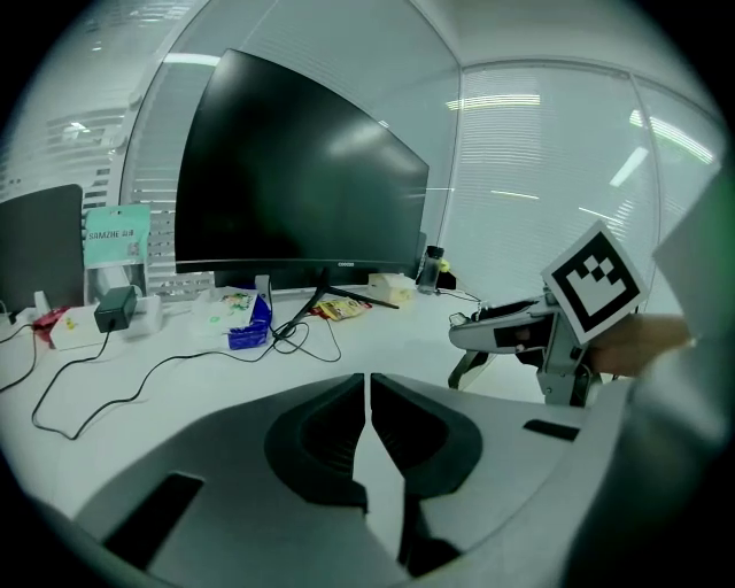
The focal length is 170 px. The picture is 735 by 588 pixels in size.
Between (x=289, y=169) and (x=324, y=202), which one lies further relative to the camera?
(x=324, y=202)

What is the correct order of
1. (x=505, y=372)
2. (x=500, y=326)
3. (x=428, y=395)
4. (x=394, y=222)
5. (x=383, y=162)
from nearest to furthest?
(x=428, y=395)
(x=500, y=326)
(x=505, y=372)
(x=383, y=162)
(x=394, y=222)

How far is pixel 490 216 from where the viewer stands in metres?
0.75

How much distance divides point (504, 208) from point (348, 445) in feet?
3.52

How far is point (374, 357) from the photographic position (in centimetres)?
26.4

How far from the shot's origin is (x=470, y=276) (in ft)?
2.85

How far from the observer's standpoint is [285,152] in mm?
215

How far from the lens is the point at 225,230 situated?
0.20 metres

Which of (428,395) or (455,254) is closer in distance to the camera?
(428,395)

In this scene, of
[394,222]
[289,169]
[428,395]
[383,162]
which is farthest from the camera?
[394,222]

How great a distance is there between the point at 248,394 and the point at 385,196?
464mm

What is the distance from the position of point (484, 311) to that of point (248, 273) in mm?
447

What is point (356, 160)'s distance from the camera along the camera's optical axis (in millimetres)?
309

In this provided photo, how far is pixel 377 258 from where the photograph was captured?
447 mm

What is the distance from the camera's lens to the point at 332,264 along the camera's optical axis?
1.156ft

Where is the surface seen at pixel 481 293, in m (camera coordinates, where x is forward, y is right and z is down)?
(0.827, 0.609, 0.004)

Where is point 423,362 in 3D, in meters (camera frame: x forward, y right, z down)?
(0.270, 0.093, 0.116)

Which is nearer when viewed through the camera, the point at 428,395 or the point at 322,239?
the point at 428,395

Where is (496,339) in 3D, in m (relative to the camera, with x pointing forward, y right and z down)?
(0.141, 0.124, 0.045)

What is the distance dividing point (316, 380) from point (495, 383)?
0.28 meters

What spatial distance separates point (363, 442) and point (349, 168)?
1.416 feet

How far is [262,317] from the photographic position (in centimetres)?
26.0

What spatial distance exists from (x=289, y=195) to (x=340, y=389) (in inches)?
11.46
